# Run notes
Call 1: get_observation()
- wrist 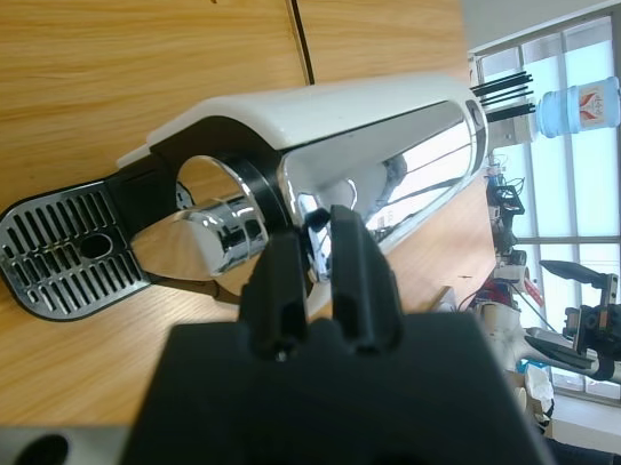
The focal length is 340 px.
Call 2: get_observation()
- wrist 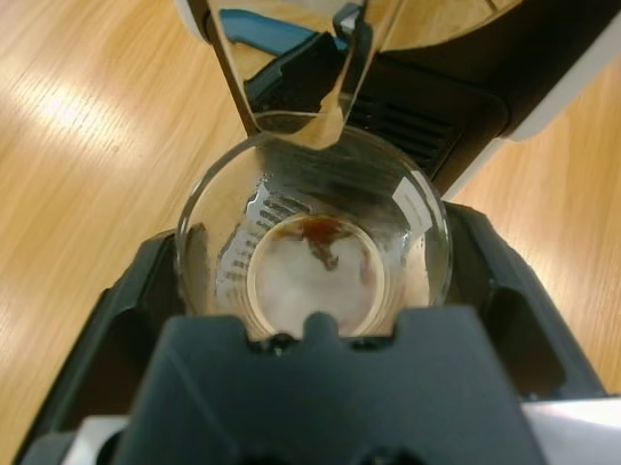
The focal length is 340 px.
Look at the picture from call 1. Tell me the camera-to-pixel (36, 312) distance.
It's roughly 211 mm from the lens.
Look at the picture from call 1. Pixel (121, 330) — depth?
Its depth is about 270 mm.
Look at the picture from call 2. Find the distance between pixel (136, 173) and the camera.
I'd say 220 mm.
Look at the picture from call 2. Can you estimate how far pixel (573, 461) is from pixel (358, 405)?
28 mm
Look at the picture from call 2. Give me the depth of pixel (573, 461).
The camera is 42 mm from pixel (573, 461).
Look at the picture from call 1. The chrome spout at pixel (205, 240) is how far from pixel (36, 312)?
Estimated: 165 mm.
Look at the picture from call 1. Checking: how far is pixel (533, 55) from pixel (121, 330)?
Approximately 2876 mm.
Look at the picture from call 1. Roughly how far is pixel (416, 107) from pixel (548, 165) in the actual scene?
About 2819 mm.
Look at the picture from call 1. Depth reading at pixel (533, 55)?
Roughly 2279 mm from the viewpoint.
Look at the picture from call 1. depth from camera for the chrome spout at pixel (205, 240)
Roughly 126 mm from the viewpoint.
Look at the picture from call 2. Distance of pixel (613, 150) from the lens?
It's 218 mm away.
